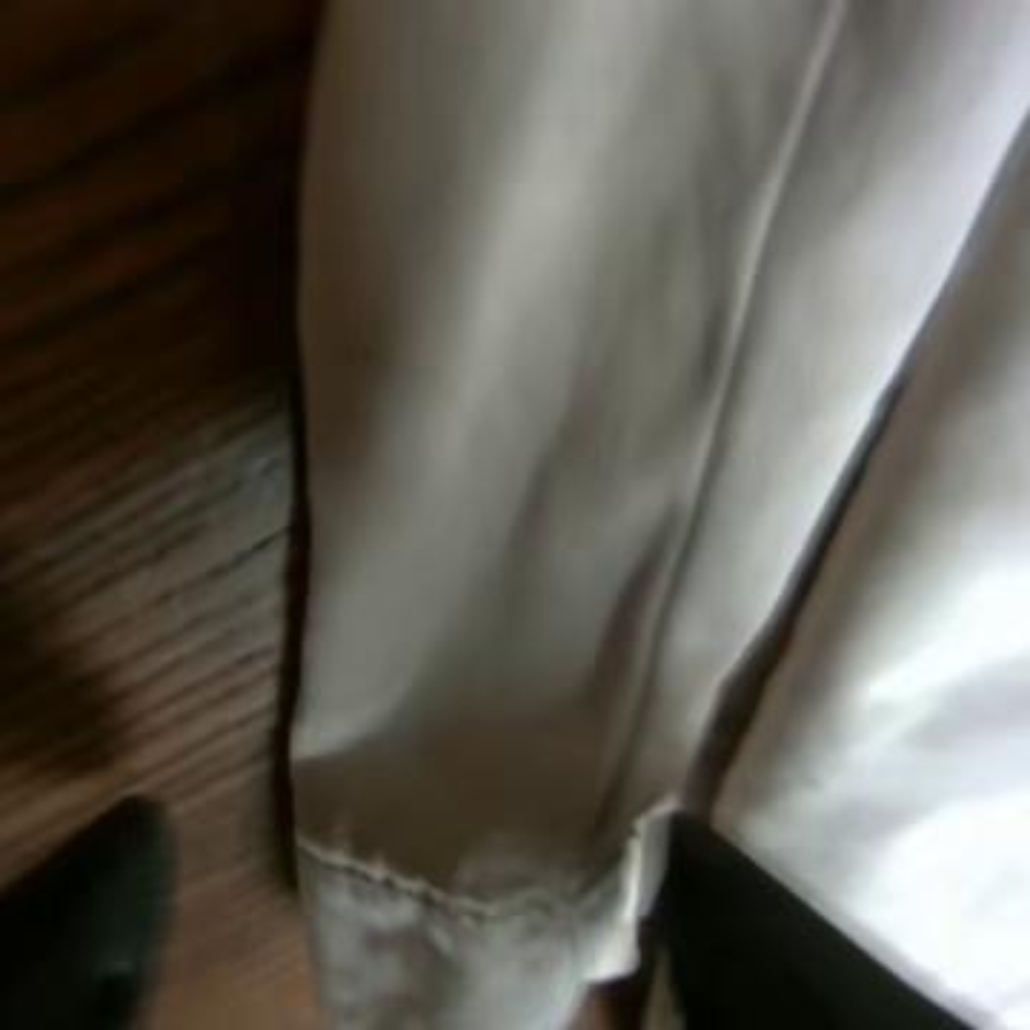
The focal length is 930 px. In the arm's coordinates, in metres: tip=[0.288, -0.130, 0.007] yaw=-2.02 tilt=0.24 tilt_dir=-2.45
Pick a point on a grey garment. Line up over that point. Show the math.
Grey garment: at (693, 216)
Going straight down, the gripper lands at: (389, 776)
Gap right in the picture ~ 0.027 m
Gap up in the picture ~ 0.060 m
Picture right, in the arm's axes = (cos(yaw), sin(yaw)) = (cos(-2.02), sin(-2.02)) = (-0.434, -0.901)
Picture up, in the arm's axes = (-sin(yaw), cos(yaw)) = (0.901, -0.434)
Move = gap right * picture right + gap up * picture up = 0.027 * (-0.434, -0.901) + 0.060 * (0.901, -0.434) = (0.042, -0.050) m
Goal = tip + move = (0.288, -0.130) + (0.042, -0.050) = (0.330, -0.180) m
Length of the move = sqrt(0.042**2 + (-0.050)**2) = 0.065 m
Lined up to begin with (within 0.02 m)? 0.065 >= 0.02, so no
